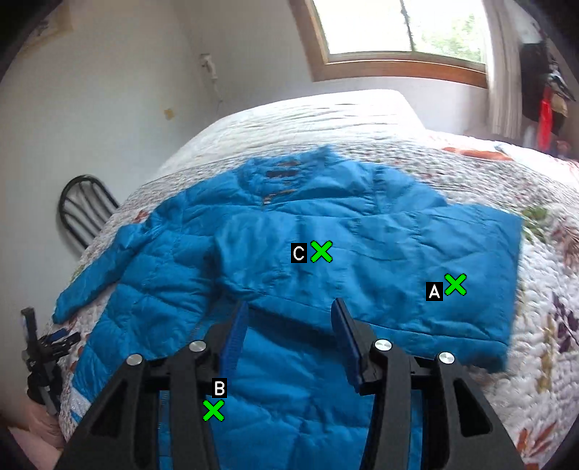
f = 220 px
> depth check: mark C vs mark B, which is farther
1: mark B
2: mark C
2
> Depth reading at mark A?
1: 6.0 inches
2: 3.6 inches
1
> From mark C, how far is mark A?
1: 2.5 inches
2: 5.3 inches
2
